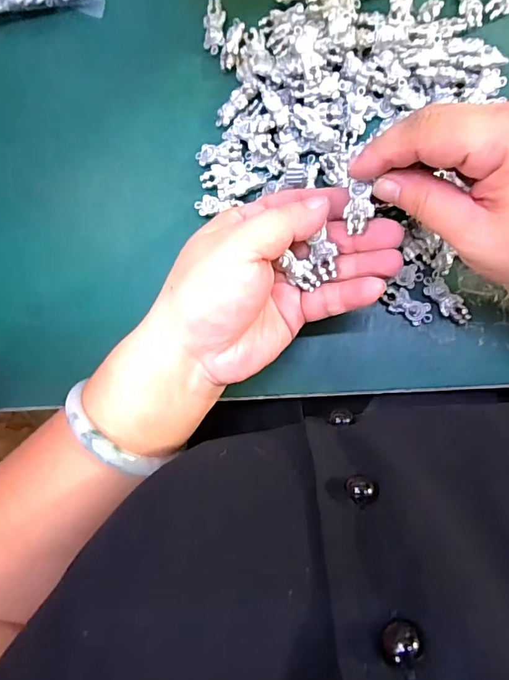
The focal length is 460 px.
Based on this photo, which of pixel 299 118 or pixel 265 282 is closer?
pixel 265 282

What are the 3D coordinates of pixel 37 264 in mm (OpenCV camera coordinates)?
(-147, -51, 315)

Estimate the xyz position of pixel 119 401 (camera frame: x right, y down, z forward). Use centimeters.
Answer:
(-6.5, 2.9, 22.3)

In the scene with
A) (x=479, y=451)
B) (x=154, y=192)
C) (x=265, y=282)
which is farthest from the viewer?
(x=154, y=192)

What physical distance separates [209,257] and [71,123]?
189mm

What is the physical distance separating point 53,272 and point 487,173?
10.40 inches

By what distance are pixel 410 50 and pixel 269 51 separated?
0.278ft

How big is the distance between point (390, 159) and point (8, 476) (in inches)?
9.41

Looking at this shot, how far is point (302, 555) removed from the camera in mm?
143

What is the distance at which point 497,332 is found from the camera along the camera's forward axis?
0.901 feet

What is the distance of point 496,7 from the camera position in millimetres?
277

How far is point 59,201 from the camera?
314 mm

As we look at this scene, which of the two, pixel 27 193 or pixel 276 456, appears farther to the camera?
pixel 27 193

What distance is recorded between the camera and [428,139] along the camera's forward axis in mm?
189

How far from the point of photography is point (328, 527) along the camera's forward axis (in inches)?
5.79

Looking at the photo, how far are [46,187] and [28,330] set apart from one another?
9.8 cm

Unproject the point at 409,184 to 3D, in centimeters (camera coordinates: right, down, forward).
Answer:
(7.1, -7.1, 21.3)

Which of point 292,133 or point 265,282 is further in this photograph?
point 292,133

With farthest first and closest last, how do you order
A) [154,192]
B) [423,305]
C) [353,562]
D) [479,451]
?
[154,192] > [423,305] > [479,451] > [353,562]

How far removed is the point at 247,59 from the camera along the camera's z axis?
0.294 meters

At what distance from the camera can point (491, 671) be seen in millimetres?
109

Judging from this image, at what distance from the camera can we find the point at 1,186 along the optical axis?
31.9 centimetres

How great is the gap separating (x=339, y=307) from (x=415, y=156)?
0.250 feet
